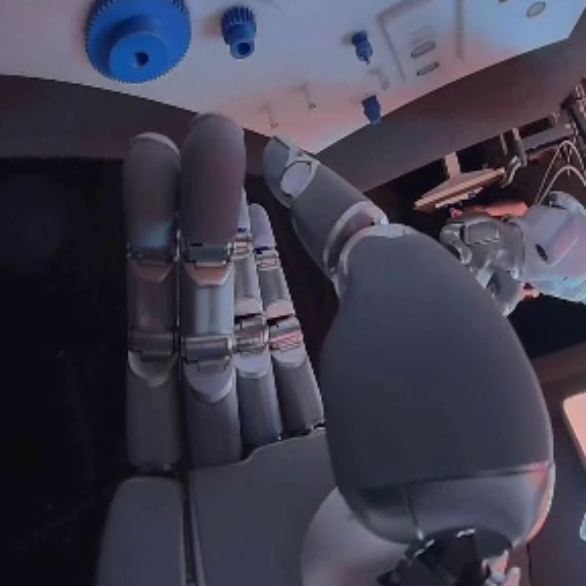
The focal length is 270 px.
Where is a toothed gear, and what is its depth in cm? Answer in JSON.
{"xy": [239, 29], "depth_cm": 13.1}
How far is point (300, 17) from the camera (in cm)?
15.6
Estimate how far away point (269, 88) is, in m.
0.219
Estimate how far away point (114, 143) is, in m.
0.197
